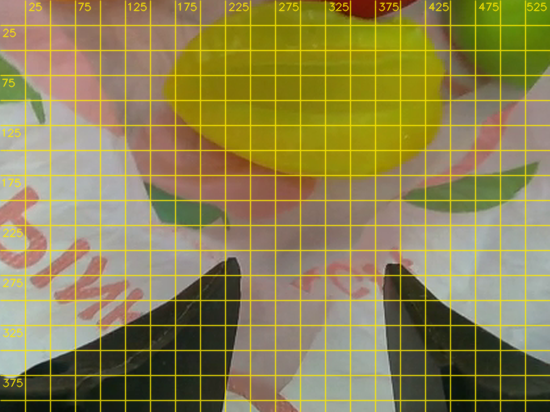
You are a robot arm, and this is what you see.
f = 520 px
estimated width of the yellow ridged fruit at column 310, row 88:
2.3 in
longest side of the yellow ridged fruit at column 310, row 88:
3.7 in
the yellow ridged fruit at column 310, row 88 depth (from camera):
6.7 in
